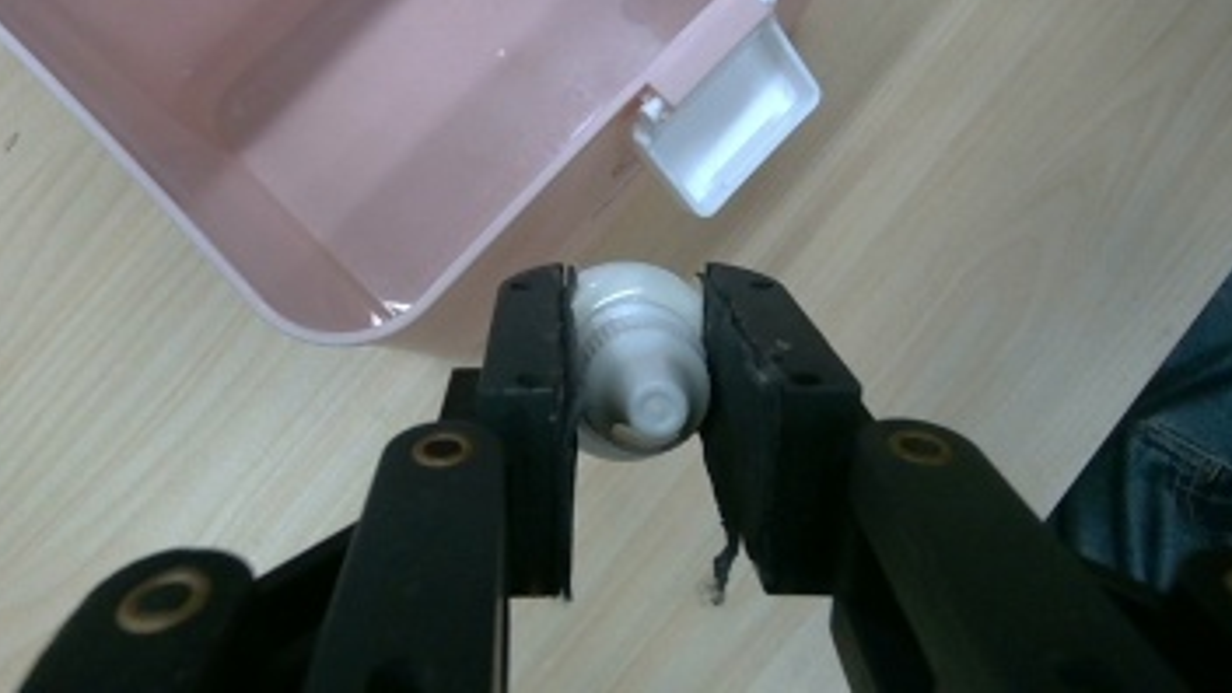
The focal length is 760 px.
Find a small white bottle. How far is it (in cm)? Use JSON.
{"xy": [631, 362], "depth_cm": 8.7}
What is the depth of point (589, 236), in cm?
28.9
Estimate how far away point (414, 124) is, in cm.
29.8
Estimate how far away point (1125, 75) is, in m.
0.29
